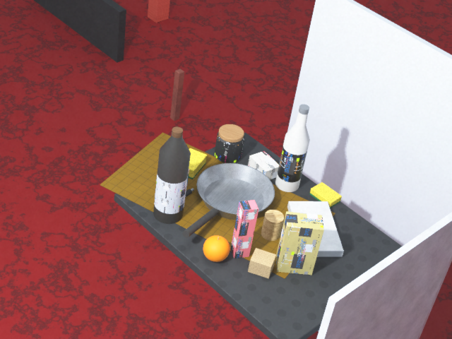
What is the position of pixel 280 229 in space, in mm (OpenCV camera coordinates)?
(157, 176, 2442)

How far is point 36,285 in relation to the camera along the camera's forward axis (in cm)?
338.7

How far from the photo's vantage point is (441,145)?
2.59 metres

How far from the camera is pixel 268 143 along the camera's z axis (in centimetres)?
433.4

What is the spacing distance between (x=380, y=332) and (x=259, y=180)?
61.1 centimetres

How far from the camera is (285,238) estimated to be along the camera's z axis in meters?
2.28

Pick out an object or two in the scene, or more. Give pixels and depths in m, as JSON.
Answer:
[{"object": "bottle", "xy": [171, 179], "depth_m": 2.349}]

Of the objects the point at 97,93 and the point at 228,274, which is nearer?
the point at 228,274

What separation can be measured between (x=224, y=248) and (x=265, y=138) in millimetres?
2086

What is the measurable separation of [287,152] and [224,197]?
23.6cm

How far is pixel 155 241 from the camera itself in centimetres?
366.8

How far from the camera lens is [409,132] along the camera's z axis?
2659mm

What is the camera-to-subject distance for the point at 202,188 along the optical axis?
2.57 meters

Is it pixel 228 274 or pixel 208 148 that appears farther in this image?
pixel 208 148

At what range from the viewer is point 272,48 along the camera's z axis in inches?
200.17

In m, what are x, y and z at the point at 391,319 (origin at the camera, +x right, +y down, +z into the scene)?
(0.459, 0.416, 2.322)

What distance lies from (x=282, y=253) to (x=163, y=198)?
377 millimetres

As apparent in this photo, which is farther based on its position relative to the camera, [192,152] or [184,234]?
[192,152]
